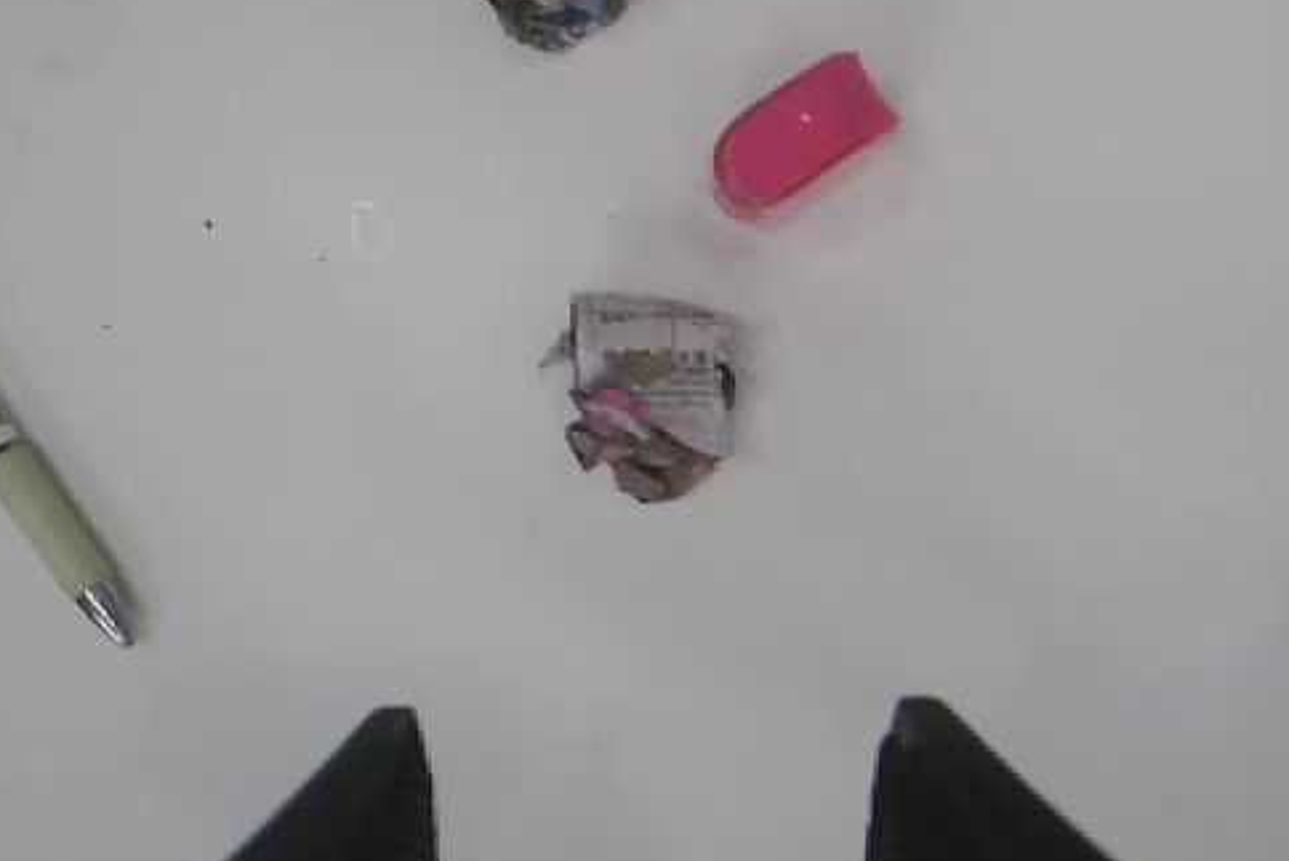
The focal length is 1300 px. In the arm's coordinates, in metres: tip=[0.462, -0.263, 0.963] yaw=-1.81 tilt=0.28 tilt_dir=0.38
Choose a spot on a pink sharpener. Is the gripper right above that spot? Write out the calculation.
Pink sharpener: at (800, 134)
Where the gripper would land: (758, 428)
Error right in the picture: about 0.008 m
Error up in the picture: about 0.063 m
Picture right, in the arm's axes = (cos(yaw), sin(yaw)) = (cos(-1.81), sin(-1.81)) = (-0.237, -0.972)
Picture up, in the arm's axes = (-sin(yaw), cos(yaw)) = (0.972, -0.237)
Move = error right * picture right + error up * picture up = 0.008 * (-0.237, -0.972) + 0.063 * (0.972, -0.237) = (0.059, -0.023) m
New position = tip + move = (0.462, -0.263) + (0.059, -0.023) = (0.521, -0.286) m
Distance to move = sqrt(0.059^2 + (-0.023)^2) = 0.063 m
Lined up (within 0.02 m)? 0.063 >= 0.02, so no
